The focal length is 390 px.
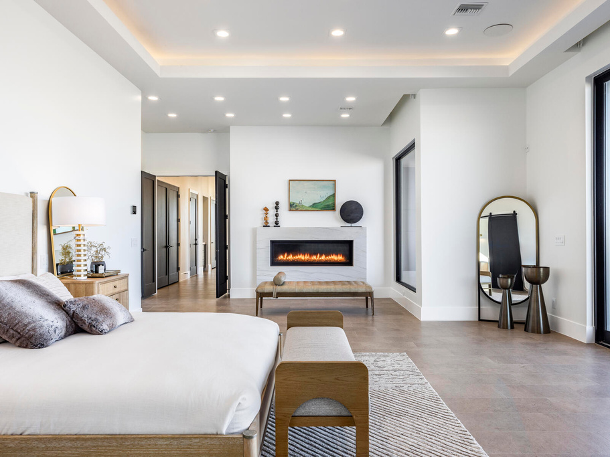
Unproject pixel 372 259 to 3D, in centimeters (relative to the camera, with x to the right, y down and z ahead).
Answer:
(117, 54, 685)

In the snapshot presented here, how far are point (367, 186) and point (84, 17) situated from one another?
4733 millimetres

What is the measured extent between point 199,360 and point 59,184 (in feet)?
8.48

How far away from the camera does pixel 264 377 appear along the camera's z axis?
1.80 meters

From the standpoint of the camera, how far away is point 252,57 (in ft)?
15.2

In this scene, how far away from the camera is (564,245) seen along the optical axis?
4.25 metres

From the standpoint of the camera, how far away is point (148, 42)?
4.25 meters

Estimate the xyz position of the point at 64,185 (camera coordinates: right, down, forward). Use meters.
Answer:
(-2.13, -0.39, 3.45)

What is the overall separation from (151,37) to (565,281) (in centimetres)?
513

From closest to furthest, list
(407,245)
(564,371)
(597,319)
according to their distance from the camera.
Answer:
(564,371)
(597,319)
(407,245)

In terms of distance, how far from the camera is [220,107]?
223 inches

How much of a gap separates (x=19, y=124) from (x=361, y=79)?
3475mm

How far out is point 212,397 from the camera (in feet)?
4.68

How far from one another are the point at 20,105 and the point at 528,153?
17.5 ft

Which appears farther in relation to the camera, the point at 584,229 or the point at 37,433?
the point at 584,229

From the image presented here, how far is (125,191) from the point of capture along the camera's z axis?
14.9 feet

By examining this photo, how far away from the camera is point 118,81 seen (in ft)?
14.5

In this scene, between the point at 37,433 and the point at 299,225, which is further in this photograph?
the point at 299,225

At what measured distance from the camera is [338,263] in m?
6.82

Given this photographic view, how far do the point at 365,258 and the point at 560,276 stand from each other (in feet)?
9.79

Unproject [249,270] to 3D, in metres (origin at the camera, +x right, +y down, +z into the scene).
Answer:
(-0.96, 0.73, 6.76)

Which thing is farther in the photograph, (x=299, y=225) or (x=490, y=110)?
(x=299, y=225)

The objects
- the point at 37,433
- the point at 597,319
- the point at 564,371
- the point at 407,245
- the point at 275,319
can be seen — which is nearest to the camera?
the point at 37,433
